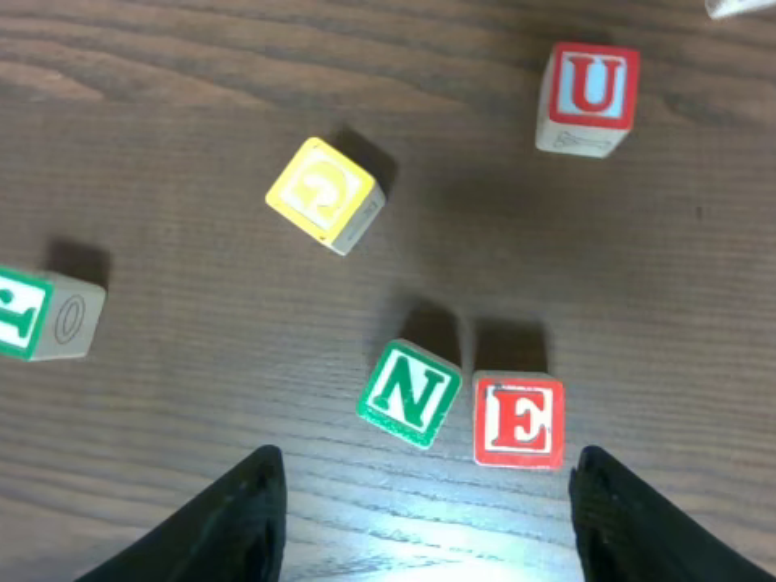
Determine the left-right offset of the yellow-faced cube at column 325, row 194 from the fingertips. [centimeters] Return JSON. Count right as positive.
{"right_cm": -3.5}
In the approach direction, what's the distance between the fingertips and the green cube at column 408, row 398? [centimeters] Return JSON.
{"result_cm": 7.7}
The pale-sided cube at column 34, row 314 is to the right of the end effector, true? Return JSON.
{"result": false}
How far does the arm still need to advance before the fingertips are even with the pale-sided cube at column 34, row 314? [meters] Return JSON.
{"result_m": 0.098}
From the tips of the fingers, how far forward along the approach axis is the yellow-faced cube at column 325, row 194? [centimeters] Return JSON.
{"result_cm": 11.4}
